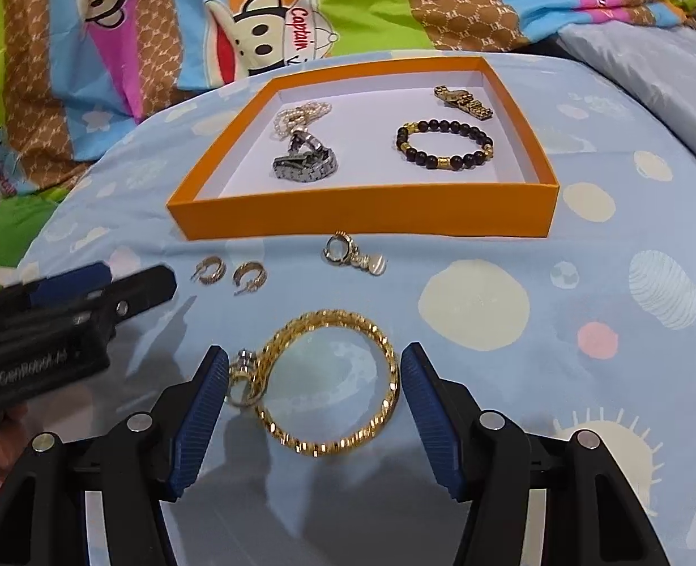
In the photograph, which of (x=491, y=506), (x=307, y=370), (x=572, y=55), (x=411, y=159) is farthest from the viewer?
(x=572, y=55)

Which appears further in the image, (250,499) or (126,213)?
(126,213)

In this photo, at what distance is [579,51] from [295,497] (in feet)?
1.707

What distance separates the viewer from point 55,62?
14.05 inches

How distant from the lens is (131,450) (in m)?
0.061

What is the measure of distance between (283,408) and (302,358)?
23 mm

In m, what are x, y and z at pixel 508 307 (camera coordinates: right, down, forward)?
(0.068, 0.011, 0.138)

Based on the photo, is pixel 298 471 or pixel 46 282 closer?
pixel 298 471

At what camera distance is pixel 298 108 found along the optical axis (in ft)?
0.891

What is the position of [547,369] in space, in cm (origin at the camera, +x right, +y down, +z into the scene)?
(7.7, 3.4, 11.7)

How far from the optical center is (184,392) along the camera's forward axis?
8.6 cm

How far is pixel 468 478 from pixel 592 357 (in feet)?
0.290

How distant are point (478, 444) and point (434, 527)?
46mm

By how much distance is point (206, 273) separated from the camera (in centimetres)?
18.7

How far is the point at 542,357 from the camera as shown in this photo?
120mm

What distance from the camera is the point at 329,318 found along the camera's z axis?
150 millimetres

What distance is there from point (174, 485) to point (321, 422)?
2.75 inches

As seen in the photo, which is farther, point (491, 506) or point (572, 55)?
point (572, 55)

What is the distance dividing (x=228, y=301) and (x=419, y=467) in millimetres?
120

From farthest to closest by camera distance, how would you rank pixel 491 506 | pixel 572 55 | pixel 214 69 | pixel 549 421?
pixel 214 69
pixel 572 55
pixel 549 421
pixel 491 506

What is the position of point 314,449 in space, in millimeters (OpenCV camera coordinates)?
(-11, 60, 116)

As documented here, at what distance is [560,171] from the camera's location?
184 mm

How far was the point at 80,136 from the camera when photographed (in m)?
0.480
